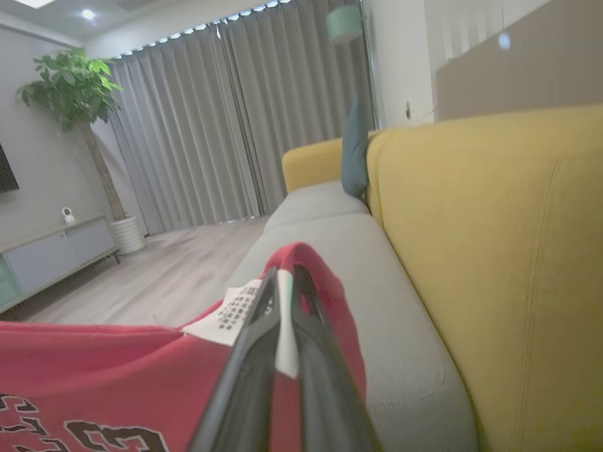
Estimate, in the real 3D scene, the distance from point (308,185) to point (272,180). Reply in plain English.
Going straight from point (308,185) to point (272,180) covers 3.4 ft.

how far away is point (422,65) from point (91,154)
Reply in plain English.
Going straight from point (91,154) to point (422,65) covers 10.0 ft.

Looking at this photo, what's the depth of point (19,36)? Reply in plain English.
From where the picture was taken, point (19,36) is about 8.7 ft away.

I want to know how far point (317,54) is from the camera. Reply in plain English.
The distance between the camera and point (317,54) comes out to 11.0 ft.

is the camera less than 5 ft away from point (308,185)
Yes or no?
No.

